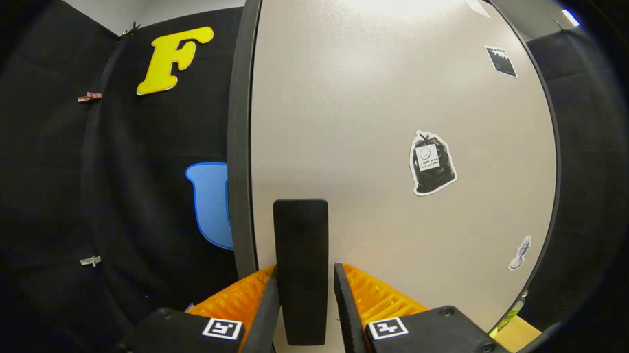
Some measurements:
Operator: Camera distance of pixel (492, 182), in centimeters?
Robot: 16.3 centimeters
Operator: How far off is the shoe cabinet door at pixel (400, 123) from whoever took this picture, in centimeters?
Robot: 15.5 centimeters
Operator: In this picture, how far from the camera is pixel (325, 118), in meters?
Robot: 0.154 meters
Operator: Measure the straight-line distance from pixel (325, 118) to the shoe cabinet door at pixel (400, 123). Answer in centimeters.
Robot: 5.7 centimeters
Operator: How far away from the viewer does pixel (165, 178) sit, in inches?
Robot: 23.3 inches
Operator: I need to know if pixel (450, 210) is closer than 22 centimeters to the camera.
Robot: yes
